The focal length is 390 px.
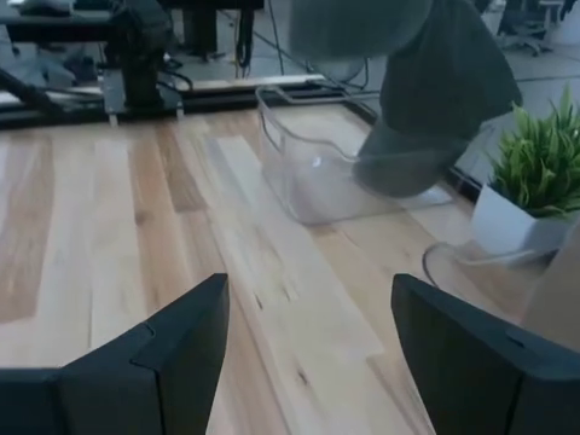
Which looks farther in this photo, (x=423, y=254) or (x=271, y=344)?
(x=423, y=254)

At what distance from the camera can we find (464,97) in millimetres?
413

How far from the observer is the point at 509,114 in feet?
1.328

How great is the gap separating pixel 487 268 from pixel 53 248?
0.438 meters

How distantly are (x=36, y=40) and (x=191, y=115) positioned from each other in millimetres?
610

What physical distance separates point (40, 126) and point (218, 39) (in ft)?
11.386

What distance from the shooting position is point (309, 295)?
1.169 ft

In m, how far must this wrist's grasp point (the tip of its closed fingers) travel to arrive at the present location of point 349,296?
0.261

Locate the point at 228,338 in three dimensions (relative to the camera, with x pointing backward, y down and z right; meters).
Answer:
(-0.312, 0.097, -0.049)

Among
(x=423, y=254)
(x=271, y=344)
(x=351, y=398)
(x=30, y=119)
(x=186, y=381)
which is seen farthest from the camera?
(x=30, y=119)

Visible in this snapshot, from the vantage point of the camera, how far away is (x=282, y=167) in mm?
442

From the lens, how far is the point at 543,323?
29.1 cm

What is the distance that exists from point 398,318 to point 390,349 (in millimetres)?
232

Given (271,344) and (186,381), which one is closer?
(186,381)

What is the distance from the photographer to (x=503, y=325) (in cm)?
7.5

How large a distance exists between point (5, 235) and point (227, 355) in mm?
277

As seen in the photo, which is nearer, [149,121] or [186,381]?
[186,381]

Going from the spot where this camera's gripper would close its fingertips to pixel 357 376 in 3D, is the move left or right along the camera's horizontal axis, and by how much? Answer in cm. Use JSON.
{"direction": "right", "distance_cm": 4.4}

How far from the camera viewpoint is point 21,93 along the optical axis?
57.5 centimetres

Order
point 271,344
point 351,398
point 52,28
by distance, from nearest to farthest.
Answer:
point 351,398, point 271,344, point 52,28

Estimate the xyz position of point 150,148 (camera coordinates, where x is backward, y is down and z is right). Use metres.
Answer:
(-0.570, -0.102, -0.205)

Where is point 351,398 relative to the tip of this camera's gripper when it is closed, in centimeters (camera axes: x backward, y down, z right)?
(-17.0, 10.9, 3.7)

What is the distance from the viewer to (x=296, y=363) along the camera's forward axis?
29.9cm

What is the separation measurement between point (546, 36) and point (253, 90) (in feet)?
18.809

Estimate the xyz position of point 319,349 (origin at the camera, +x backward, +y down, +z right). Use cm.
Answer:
(-31.0, 10.5, 2.3)

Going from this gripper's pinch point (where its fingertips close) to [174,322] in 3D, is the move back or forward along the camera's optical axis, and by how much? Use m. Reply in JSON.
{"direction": "back", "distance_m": 0.035}

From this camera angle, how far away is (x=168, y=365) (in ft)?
0.200
